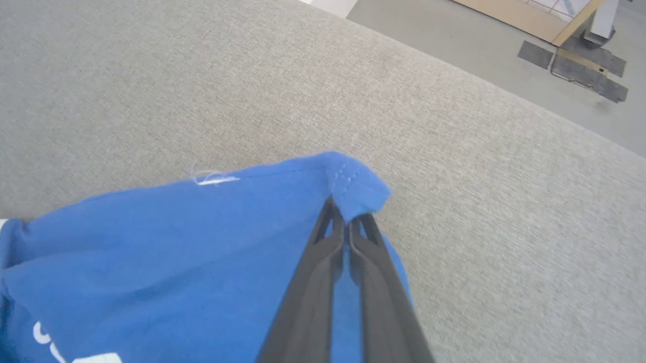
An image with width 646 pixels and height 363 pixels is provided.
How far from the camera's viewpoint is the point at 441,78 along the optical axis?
233mm

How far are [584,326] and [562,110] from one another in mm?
579

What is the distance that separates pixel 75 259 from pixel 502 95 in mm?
340

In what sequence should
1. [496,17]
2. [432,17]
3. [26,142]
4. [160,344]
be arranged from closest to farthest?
[160,344] → [26,142] → [496,17] → [432,17]

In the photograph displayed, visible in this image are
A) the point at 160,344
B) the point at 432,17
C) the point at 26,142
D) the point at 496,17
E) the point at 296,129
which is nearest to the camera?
the point at 160,344

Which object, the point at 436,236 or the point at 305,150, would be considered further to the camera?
the point at 305,150

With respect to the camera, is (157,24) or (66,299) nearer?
(66,299)

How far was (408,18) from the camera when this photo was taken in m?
0.67

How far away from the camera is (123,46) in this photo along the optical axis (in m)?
0.27

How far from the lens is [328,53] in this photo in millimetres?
249

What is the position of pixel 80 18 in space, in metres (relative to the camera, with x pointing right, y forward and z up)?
(-0.252, 0.284, 0.170)

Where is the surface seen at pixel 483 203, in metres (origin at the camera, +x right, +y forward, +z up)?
(0.119, 0.198, -0.016)

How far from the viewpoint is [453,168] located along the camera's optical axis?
208 millimetres

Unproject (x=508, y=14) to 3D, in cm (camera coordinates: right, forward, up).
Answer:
(41.1, 57.4, 37.1)

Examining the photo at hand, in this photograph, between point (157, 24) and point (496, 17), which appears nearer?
point (157, 24)

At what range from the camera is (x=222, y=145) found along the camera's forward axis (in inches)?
8.86

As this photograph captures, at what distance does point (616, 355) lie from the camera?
0.16 meters

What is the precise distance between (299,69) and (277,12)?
0.07m

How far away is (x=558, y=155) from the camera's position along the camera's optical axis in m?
0.21

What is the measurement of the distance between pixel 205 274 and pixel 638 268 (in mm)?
300

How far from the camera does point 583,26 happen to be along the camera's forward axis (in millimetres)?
532

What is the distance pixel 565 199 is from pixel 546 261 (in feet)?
0.17

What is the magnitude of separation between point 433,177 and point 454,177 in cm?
1.6
